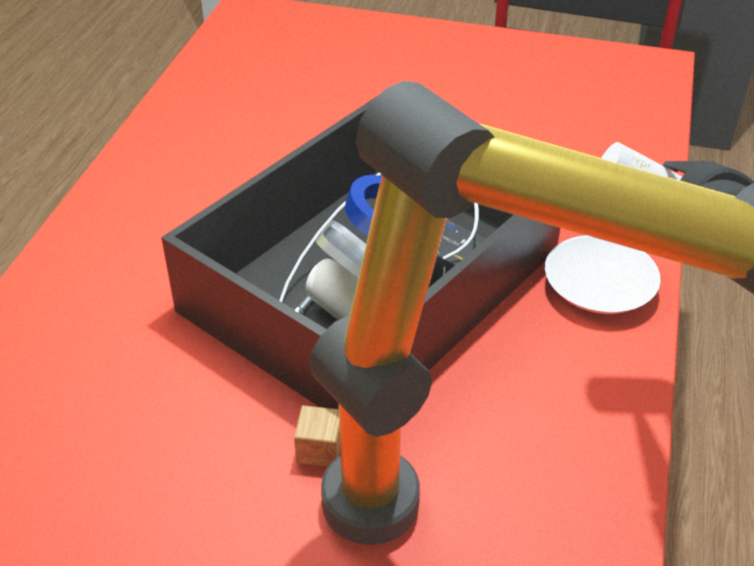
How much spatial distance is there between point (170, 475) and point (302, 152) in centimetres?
44.9

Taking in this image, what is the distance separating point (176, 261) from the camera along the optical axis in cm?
116.9

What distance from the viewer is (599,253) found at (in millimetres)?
1305

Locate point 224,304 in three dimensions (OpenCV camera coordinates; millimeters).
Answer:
(-173, 25, 1147)

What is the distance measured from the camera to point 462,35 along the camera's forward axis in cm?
174.6

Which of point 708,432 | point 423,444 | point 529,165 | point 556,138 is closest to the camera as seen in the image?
point 529,165

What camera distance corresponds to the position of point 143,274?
129.2 centimetres

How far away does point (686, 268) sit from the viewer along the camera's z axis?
2448 millimetres

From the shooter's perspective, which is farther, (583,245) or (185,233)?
(583,245)

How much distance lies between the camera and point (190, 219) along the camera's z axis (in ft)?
3.888

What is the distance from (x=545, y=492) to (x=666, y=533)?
3.160ft

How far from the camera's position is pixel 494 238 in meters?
1.161

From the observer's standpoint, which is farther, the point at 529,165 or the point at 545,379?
the point at 545,379

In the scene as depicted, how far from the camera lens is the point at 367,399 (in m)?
0.850

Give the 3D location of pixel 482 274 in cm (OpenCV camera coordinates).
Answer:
(12.3, -1.0, 117.1)

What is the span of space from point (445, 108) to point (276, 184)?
552mm

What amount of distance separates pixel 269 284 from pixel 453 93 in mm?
520
